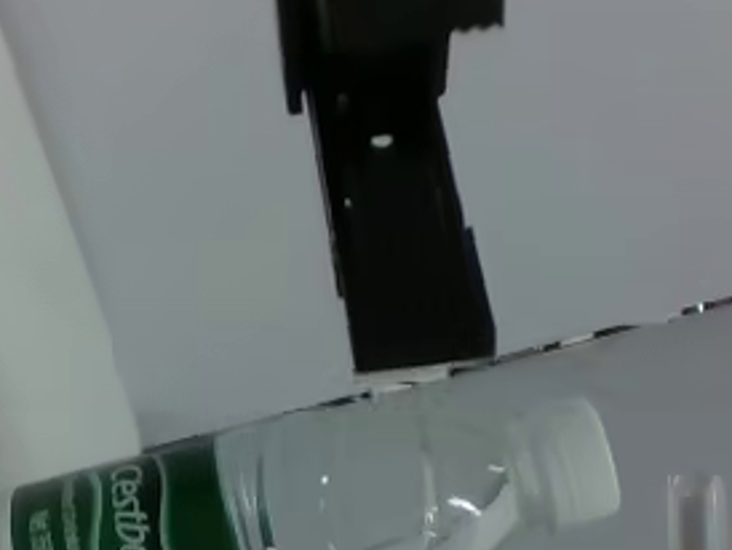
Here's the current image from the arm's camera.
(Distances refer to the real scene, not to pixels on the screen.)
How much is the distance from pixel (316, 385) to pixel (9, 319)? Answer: Approx. 11.9 inches
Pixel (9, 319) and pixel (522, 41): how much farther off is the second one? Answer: Approx. 8.0 inches
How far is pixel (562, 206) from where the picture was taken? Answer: Approx. 33.7 inches
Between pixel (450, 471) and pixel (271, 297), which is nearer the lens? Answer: Pixel (450, 471)
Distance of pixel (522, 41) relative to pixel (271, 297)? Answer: Approx. 7.4 inches
